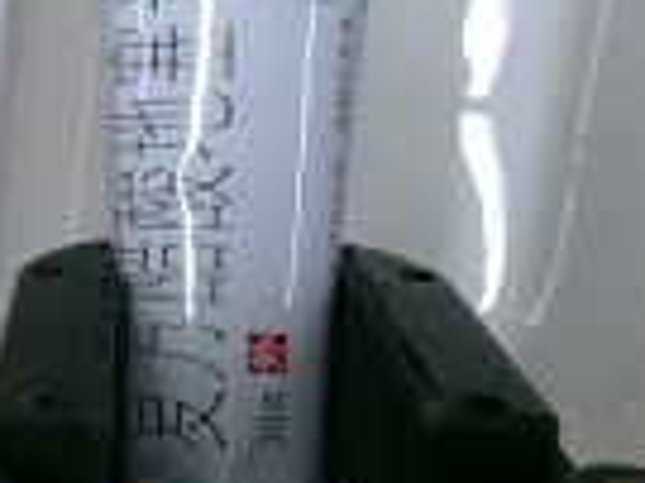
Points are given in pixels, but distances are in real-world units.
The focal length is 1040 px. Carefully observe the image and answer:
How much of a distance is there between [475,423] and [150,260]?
3.1 cm

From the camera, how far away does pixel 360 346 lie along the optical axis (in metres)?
0.091

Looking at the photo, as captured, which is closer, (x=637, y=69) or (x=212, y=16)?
(x=212, y=16)

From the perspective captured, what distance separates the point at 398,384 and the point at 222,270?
0.018 meters

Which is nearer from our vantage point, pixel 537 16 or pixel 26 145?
pixel 26 145

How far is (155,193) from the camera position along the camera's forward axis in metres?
0.088

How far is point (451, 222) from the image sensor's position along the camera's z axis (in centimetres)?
26.8

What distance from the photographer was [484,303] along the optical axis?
273 mm

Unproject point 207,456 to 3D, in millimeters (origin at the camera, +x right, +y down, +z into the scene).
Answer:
(-10, 19, 91)

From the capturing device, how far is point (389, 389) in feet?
0.275

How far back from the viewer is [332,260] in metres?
0.094

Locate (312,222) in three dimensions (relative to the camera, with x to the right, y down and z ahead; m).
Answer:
(-0.001, -0.002, 0.091)

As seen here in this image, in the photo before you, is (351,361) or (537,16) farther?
(537,16)

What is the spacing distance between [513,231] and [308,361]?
7.29 inches

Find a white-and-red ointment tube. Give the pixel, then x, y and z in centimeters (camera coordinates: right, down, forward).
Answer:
(231, 270), at (-0.8, 0.2, 8.9)

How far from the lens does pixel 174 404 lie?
9.1 cm

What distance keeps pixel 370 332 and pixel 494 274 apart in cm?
18.7

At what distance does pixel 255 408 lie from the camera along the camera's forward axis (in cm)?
9.2
